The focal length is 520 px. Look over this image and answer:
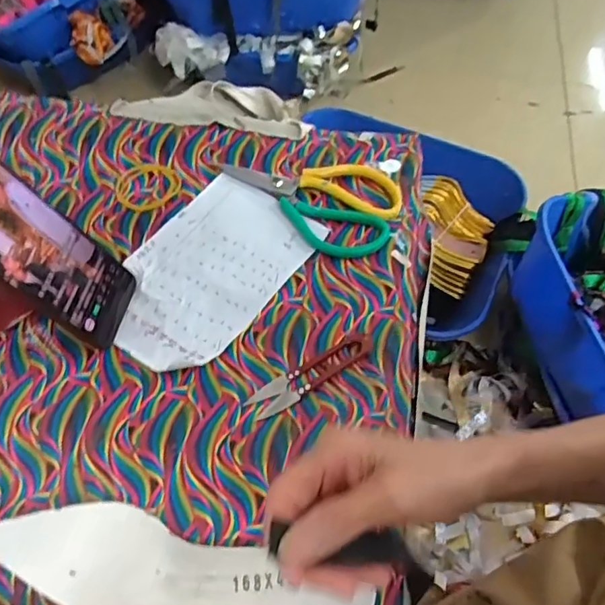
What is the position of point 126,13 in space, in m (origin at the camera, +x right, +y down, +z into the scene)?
(-0.501, -0.803, 1.620)

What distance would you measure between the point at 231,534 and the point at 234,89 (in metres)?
0.542

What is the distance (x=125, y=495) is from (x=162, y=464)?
35mm

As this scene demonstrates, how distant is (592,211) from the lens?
3.704 feet

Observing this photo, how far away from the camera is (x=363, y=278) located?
0.487m

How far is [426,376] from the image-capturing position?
1.176 meters

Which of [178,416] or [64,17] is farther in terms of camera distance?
[64,17]

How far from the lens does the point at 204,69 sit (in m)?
1.545

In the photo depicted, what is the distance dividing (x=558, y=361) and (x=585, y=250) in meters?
0.311

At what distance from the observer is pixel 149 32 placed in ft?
5.856

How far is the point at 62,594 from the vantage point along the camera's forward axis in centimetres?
31.8

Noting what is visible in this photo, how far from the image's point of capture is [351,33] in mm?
1625

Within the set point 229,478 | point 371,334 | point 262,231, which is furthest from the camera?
point 262,231

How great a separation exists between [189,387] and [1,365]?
0.531ft

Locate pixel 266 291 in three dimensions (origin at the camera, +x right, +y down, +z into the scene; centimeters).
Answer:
(-3.2, -0.7, 47.7)

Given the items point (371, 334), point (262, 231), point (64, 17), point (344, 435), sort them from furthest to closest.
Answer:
1. point (64, 17)
2. point (262, 231)
3. point (371, 334)
4. point (344, 435)

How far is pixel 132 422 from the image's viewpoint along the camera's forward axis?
0.405m

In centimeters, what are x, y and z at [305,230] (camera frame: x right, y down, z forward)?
(0.3, -6.5, 51.3)

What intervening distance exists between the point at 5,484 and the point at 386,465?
30.0 cm

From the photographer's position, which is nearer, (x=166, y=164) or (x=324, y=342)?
(x=324, y=342)

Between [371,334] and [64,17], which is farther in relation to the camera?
[64,17]

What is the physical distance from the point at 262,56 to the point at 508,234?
0.834 m

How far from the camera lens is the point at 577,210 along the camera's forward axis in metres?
1.102
